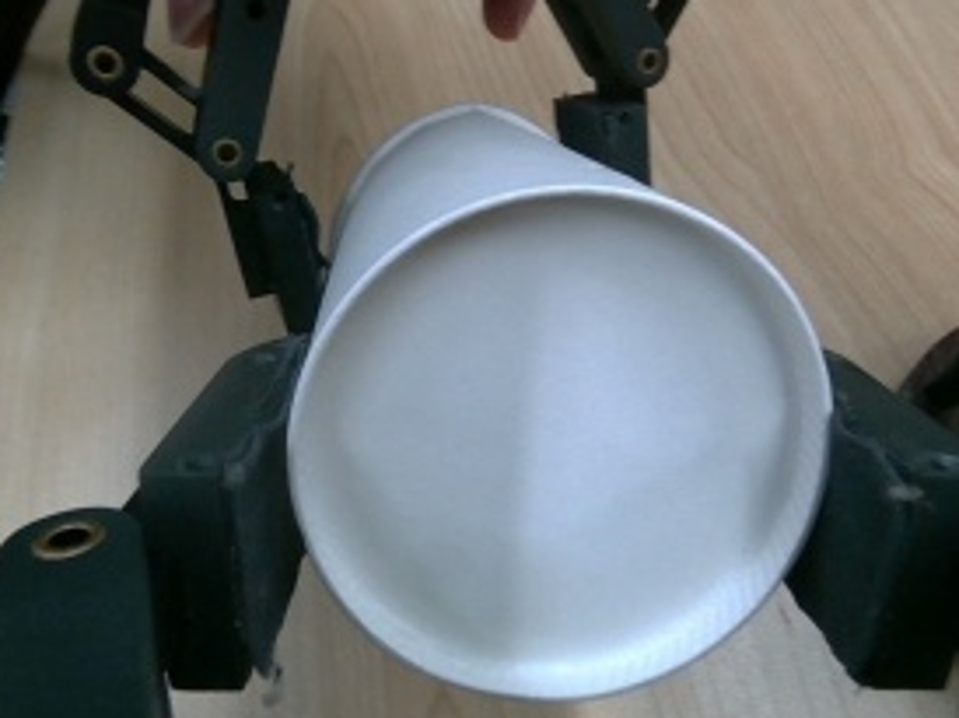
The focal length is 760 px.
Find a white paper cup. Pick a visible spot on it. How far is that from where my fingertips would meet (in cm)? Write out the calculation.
Where the fingertips would meet: pixel (527, 394), depth ~ 11.2 cm
White paper cup: pixel (558, 425), depth ~ 7.9 cm
Forward = object depth - fingertip depth = 7.9 - 11.2 = -3.3 cm
Right of the fingertips ~ 0.1 cm
Down from the fingertips ~ 0.1 cm
Total distance = sqrt(forward**2 + right**2 + down**2) = sqrt((-3.3)**2 + 0.1**2 + 0.1**2) = 3.3 cm
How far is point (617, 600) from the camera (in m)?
0.083
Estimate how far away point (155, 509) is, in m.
0.069
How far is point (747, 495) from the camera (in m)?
0.082
